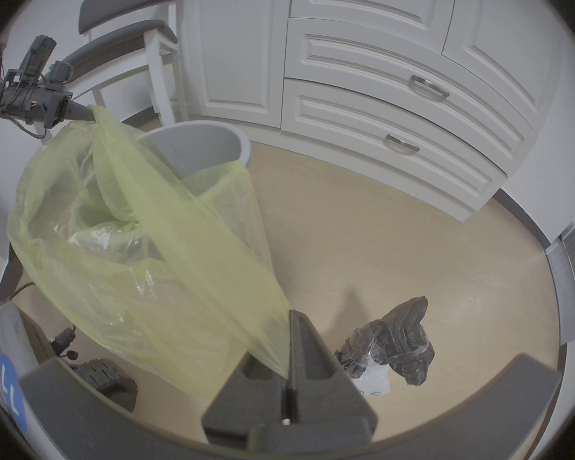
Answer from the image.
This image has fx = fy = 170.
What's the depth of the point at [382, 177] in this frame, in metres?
I'd say 0.539 metres.
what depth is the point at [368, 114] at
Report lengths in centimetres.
The depth is 40.3 centimetres.
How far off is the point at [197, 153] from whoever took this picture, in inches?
Close to 9.8 inches.
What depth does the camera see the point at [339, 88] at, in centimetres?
Estimated at 37.8 centimetres.
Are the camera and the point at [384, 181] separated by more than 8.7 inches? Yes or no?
yes
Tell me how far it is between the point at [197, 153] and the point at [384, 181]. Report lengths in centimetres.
Roughly 58.6 centimetres.
